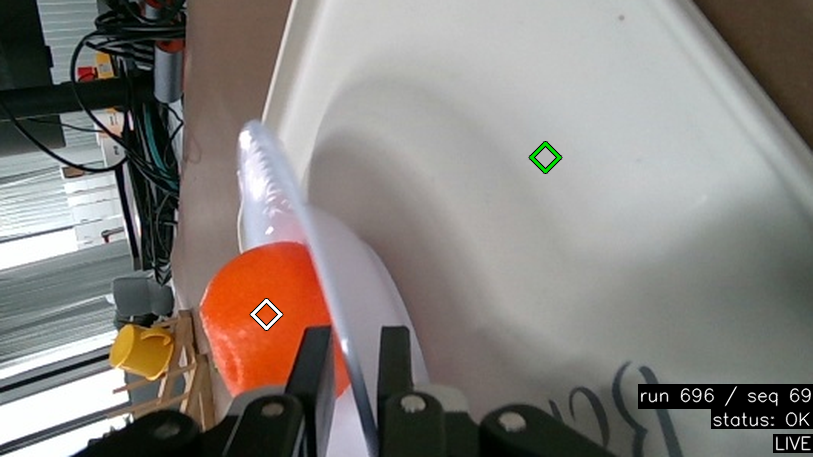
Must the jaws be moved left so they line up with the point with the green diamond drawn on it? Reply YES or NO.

NO

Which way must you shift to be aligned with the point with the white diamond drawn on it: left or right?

left

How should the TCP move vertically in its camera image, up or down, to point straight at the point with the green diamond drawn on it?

up

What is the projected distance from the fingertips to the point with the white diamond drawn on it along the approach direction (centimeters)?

6.1 centimeters

